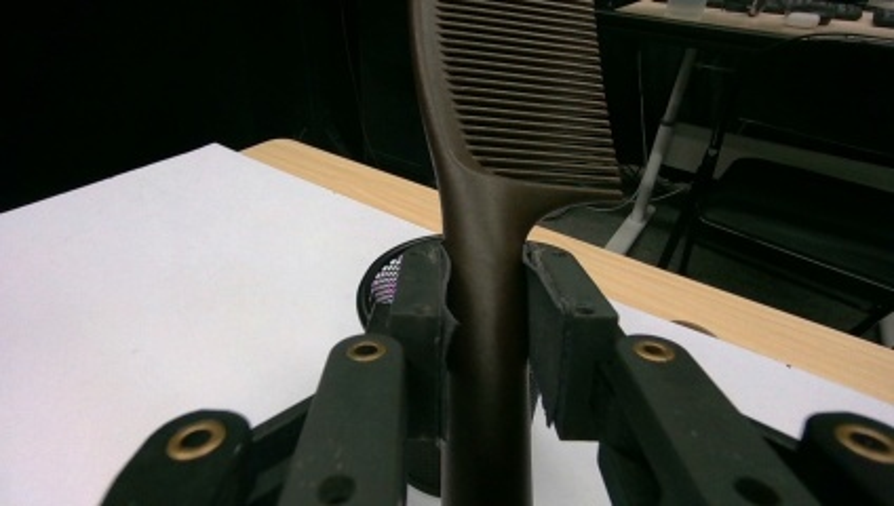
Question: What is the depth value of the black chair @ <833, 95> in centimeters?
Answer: 71.3

